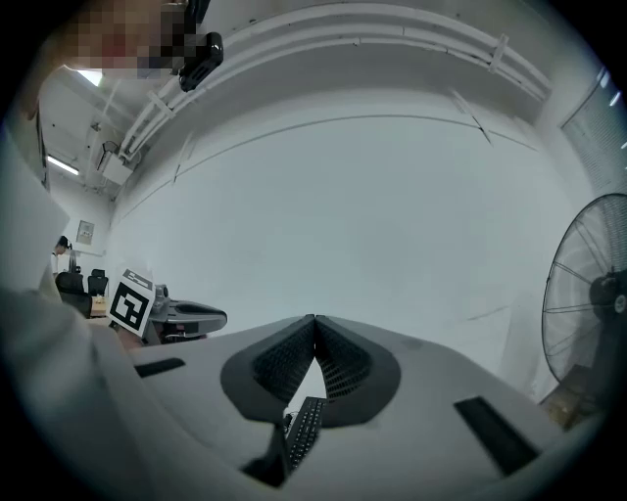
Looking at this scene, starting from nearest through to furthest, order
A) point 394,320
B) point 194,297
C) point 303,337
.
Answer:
point 303,337 → point 394,320 → point 194,297

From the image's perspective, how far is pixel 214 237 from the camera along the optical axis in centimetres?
69.9

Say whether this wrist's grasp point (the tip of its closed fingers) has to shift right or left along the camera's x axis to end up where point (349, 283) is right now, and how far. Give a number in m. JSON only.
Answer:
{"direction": "right", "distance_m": 0.132}

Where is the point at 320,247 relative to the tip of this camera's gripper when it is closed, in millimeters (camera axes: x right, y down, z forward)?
(31, -55, 458)

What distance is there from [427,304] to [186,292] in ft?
3.863

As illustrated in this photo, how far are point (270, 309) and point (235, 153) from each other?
96.4 centimetres

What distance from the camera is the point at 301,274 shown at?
561mm

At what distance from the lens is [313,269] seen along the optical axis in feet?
1.815

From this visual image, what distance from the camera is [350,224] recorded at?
556 mm

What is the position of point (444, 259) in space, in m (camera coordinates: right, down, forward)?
(0.482, 0.046, 0.446)

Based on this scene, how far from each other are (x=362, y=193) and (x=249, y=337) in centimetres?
61.5

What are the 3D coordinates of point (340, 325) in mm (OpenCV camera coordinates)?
(17, 51, 90)

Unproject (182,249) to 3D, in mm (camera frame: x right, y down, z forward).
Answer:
(-832, 9, 753)

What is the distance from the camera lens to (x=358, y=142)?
2.053ft

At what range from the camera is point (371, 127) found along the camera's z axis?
63.0 centimetres

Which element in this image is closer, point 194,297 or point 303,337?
point 303,337

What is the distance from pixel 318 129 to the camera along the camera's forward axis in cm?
69.4

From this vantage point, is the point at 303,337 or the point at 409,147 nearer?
the point at 303,337

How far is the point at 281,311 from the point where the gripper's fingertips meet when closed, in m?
0.501

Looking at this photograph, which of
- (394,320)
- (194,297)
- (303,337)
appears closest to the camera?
(303,337)

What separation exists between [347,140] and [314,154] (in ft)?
0.595

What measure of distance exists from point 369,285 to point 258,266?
1.489 feet

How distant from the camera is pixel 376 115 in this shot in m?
0.640

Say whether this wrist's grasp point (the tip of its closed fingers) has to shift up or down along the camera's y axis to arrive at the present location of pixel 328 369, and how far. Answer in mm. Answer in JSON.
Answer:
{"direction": "down", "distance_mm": 32}

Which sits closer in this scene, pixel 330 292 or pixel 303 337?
pixel 303 337

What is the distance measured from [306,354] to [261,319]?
0.562 m

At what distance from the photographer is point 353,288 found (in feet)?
1.669
